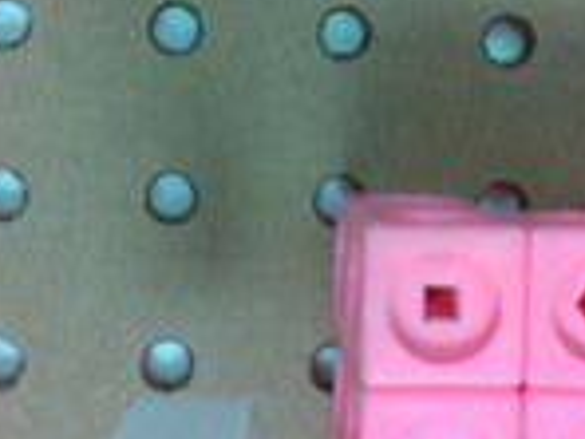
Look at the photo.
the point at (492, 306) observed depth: 14.7 cm.
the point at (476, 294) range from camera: 14.7 cm.
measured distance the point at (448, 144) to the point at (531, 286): 4.2 cm.
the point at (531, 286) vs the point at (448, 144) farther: The point at (448, 144).
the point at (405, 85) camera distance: 18.2 cm.
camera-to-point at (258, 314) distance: 18.5 cm.
